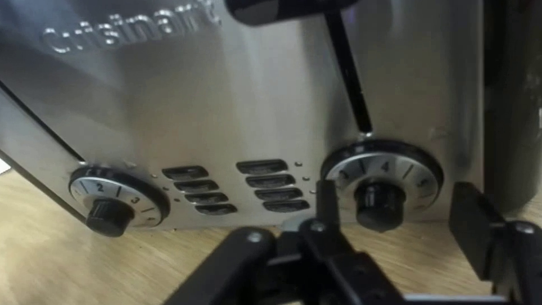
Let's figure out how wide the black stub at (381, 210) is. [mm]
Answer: About 18 mm.
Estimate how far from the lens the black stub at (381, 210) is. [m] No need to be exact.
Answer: About 0.16 m.
